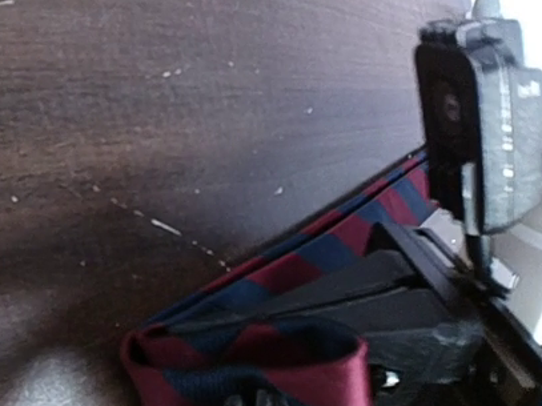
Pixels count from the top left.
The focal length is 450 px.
At what distance from the camera does the spot at (85,44) appear? Roughly is fine.
It's roughly 12 centimeters from the lens.
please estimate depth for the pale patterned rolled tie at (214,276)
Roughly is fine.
I can't tell, because I don't see any pale patterned rolled tie.
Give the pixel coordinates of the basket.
I can't spot any basket.
Is the camera more than 8 centimeters away from the spot at (61,79)?
Yes.
